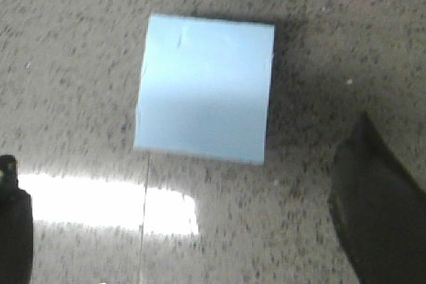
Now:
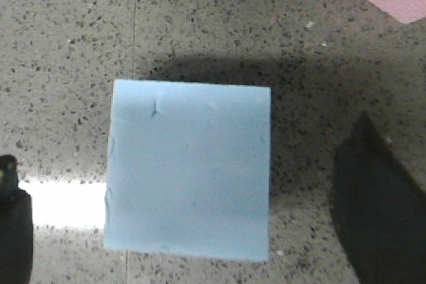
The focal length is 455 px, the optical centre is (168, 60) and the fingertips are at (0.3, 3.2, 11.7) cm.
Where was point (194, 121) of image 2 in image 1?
[211, 51]
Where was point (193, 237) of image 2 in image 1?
[205, 141]
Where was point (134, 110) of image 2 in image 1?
[164, 41]
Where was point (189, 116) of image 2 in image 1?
[207, 47]
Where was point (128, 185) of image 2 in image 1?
[155, 101]
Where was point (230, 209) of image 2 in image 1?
[236, 121]
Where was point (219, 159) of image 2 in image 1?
[230, 81]
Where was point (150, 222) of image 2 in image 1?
[171, 129]
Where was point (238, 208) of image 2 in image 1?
[243, 120]
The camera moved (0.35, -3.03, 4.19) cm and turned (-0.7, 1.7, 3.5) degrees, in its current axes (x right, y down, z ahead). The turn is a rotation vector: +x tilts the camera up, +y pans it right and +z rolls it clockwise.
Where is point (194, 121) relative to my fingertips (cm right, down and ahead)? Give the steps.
Same point in image 1: (211, 51)
Lens distortion: small
With the camera's turn undone = (211, 51) rotated by (0.7, -1.7, -3.5) degrees = (197, 43)
Disparity in y = 43 - 121 = -78 px
Pixels from centre = 43 - 60 = -17 px
Depth = (focal length × move down - pixels from centre × move ahead) / disparity = (455 × (-3.03) - (-17) × 4.19) / (-78) = (-1378.65 - (-71.23)) / (-78) = -1307.42 / (-78) = 16.8 cm
Right of the camera = (x - centre x) × depth / focal length = (194 - 168) × 16.8 / 455 = 1.0 cm
Down from the camera = (y - centre y) × depth / focal length = (121 - 60) × 16.8 / 455 = 2.3 cm
From the fingertips = (right, down, depth) - fingertips = (1.0, 2.3, 16.8) - (0.3, 3.2, 11.7) = (0.7, -0.9, 5.1) cm
Between the fingers? no
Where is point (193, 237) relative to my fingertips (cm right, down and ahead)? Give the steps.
Same point in image 1: (205, 141)
Lens distortion: small
With the camera's turn undone = (205, 141) rotated by (0.7, -1.7, -3.5) degrees = (196, 133)
Disparity in y = 133 - 237 = -104 px
Pixels from centre = 133 - 60 = 73 px
Depth = (focal length × move down - pixels from centre × move ahead) / disparity = (455 × (-3.03) - 73 × 4.19) / (-104) = (-1378.65 - 305.87) / (-104) = -1684.52 / (-104) = 16.2 cm
Right of the camera = (x - centre x) × depth / focal length = (193 - 168) × 16.2 / 455 = 0.9 cm
Down from the camera = (y - centre y) × depth / focal length = (237 - 60) × 16.2 / 455 = 6.3 cm
From the fingertips = (right, down, depth) - fingertips = (0.9, 6.3, 16.2) - (0.3, 3.2, 11.7) = (0.6, 3.1, 4.5) cm
Between the fingers? no
